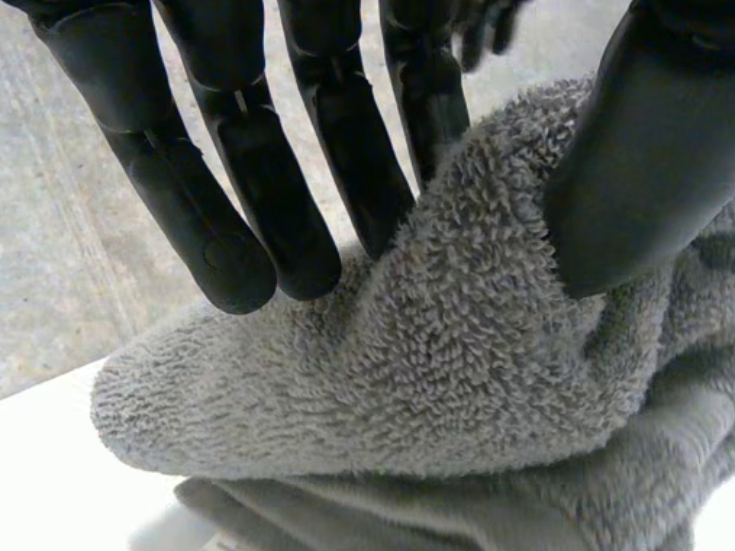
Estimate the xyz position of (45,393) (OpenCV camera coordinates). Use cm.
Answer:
(-31.3, 11.6, 56.4)

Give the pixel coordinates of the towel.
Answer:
(426, 387)

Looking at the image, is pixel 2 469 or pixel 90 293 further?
pixel 90 293

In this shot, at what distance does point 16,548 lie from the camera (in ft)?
0.972

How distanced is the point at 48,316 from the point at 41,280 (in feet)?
0.127

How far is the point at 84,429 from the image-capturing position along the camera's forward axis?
43.5 centimetres

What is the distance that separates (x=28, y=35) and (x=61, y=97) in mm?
64

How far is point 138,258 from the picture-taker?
664mm

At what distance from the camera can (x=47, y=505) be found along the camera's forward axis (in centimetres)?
33.3

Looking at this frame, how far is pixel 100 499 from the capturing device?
1.073 feet

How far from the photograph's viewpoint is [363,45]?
0.828 metres

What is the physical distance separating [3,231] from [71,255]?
6.5 centimetres

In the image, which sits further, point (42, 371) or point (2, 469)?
point (42, 371)

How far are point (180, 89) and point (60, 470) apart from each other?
0.466 m

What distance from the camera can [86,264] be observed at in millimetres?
635

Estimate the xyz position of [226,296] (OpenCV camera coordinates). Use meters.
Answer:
(-0.030, 0.005, 0.125)

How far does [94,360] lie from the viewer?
0.638m
